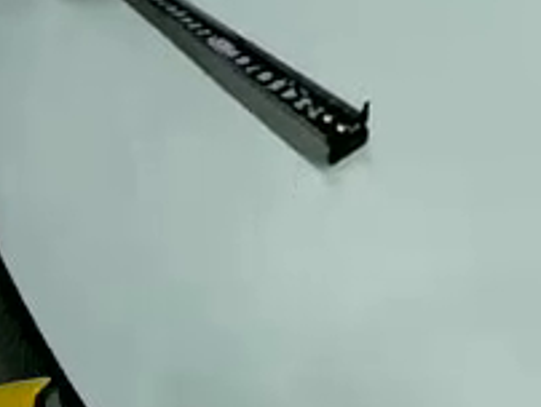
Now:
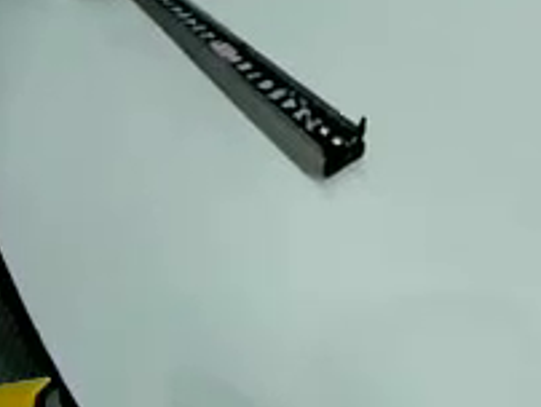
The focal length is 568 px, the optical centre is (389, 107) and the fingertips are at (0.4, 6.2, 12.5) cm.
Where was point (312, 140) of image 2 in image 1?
[315, 128]
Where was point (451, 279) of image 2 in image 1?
[460, 263]
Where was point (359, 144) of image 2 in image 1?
[363, 130]
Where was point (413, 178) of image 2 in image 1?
[416, 164]
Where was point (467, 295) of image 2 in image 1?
[477, 278]
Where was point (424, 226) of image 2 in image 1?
[431, 210]
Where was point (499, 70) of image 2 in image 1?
[497, 56]
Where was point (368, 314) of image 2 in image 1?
[378, 301]
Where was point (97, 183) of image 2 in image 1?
[97, 181]
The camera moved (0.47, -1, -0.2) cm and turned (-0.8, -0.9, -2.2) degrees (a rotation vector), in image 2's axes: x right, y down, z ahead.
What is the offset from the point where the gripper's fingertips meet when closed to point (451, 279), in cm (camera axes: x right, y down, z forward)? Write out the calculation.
Same point in image 1: (460, 263)
Lens distortion: too large to triangulate
Depth ≈ 22.3 cm
Right of the camera ≈ 2.5 cm
Down from the camera ≈ 7.0 cm
Offset = (right, down, depth) - fingertips = (2.5, 7.0, 22.3) - (0.4, 6.2, 12.5) = (2.1, 0.8, 9.8) cm
Between the fingers? no
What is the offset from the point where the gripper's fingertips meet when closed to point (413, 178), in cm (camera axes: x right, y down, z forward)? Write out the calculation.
Same point in image 1: (416, 164)
Lens distortion: small
With the camera's turn undone = (416, 164) rotated by (0.8, 0.9, 2.2) degrees = (423, 157)
Shift in y = 157 - 178 = -21 px
Pixels from centre = 157 - 107 = 50 px
Depth = (focal length * move down - pixels from centre * move ahead) / shift = (568 * (-1) - 50 * (-0.2)) / (-21) = (-568 - (-10)) / (-21) = -558 / (-21) = 26.6 cm
Right of the camera = (x - centre x) * depth / focal length = (413 - 389) * 26.6 / 568 = 1.1 cm
Down from the camera = (y - centre y) * depth / focal length = (178 - 107) * 26.6 / 568 = 3.3 cm
Offset = (right, down, depth) - fingertips = (1.1, 3.3, 26.6) - (0.4, 6.2, 12.5) = (0.7, -2.9, 14.1) cm
Between the fingers? no
